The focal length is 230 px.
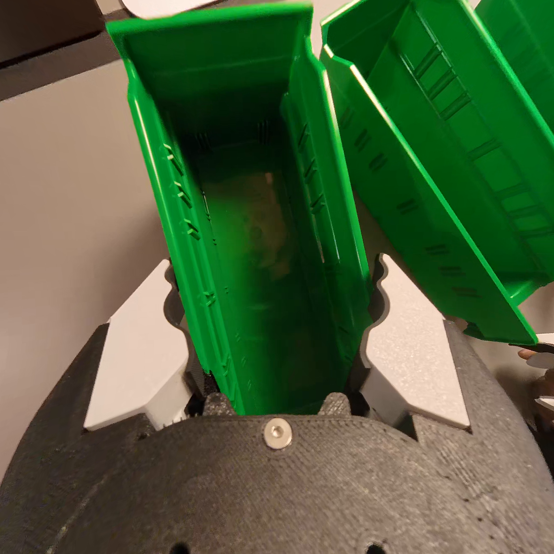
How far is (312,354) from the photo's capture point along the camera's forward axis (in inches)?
8.20

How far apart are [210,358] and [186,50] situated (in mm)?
166

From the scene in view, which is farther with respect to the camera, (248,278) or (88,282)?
(88,282)

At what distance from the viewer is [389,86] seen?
9.47 inches

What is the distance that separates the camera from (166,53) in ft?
0.407

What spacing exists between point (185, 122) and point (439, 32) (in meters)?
0.216

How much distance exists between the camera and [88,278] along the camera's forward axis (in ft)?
0.780

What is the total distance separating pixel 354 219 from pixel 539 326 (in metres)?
0.338

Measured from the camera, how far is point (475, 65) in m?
0.182

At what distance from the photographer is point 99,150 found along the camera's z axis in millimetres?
240

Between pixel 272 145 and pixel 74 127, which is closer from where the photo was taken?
pixel 272 145

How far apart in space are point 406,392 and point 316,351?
151 millimetres

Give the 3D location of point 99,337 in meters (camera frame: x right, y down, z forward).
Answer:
(-0.060, 0.020, 0.078)

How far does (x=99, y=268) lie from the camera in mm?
239

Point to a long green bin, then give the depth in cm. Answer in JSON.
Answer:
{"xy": [239, 179], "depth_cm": 20.6}

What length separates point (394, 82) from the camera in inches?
9.25

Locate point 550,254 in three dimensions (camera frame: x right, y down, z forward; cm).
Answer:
(25.6, -2.1, 21.8)

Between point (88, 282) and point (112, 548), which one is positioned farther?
point (88, 282)
